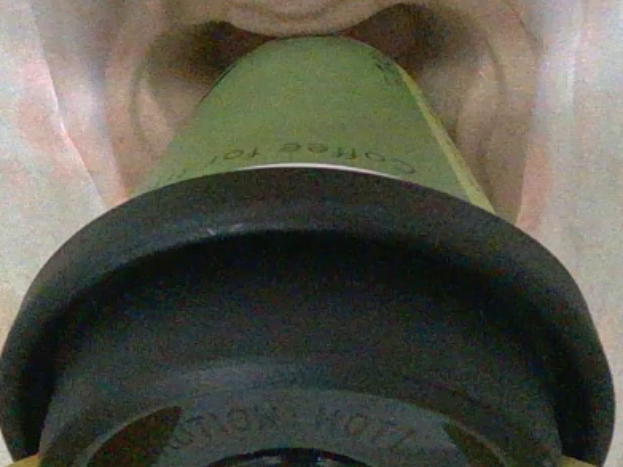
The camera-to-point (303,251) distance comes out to 7 cm.
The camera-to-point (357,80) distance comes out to 12 cm.
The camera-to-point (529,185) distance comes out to 17 cm.
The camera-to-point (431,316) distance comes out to 6 cm.
